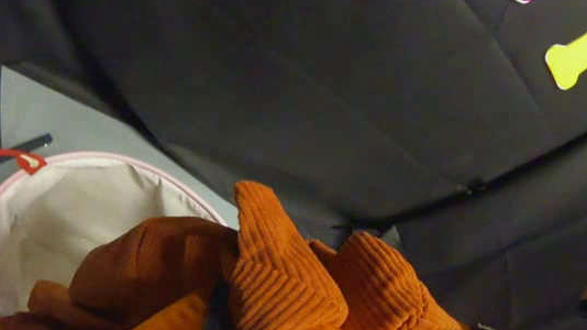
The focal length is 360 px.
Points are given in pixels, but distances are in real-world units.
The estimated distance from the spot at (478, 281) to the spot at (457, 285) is 5.9 centimeters.
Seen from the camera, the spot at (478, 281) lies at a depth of 72.7 centimeters.
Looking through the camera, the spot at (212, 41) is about 64.2 centimeters away.
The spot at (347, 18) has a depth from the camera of 56.4 centimeters.
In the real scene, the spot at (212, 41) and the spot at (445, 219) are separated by 84.5 centimeters, point to point.
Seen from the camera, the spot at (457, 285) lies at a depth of 76.9 centimeters.
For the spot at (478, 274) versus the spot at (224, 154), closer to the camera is the spot at (478, 274).
